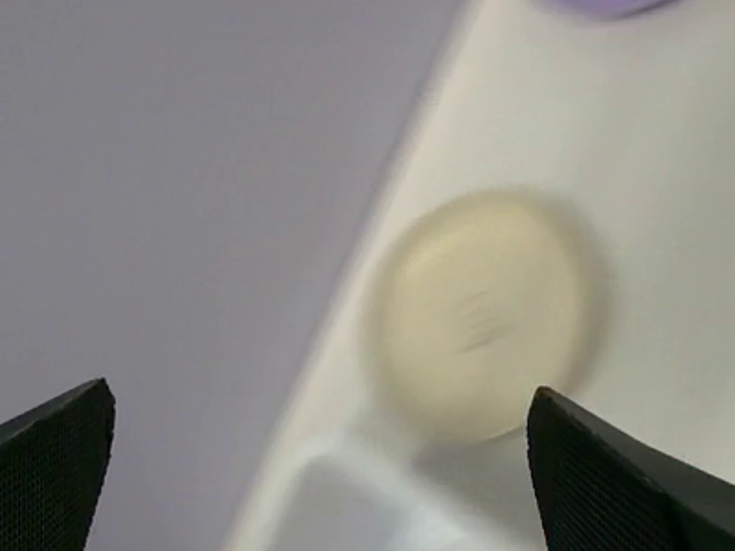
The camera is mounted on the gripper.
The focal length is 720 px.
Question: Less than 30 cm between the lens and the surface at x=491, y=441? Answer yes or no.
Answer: No

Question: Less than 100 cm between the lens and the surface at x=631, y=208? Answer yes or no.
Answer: Yes

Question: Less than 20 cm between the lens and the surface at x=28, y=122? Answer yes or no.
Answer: No

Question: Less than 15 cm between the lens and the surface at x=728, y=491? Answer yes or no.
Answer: Yes

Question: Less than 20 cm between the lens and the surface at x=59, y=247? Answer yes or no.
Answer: No

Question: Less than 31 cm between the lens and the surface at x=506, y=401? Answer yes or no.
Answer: No

